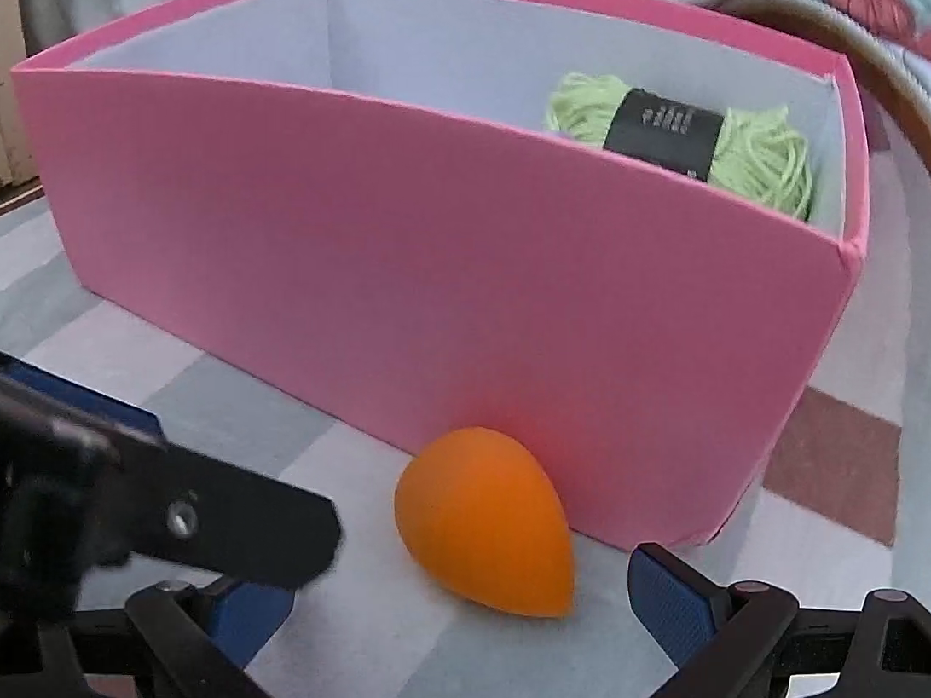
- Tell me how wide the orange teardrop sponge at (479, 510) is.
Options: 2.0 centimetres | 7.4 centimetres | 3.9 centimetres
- 3.9 centimetres
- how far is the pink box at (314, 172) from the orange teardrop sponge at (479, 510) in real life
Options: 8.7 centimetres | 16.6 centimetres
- 8.7 centimetres
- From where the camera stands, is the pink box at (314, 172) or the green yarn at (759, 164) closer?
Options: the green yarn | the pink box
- the pink box
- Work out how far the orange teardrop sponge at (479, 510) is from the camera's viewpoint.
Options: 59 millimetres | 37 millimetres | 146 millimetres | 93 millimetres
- 146 millimetres
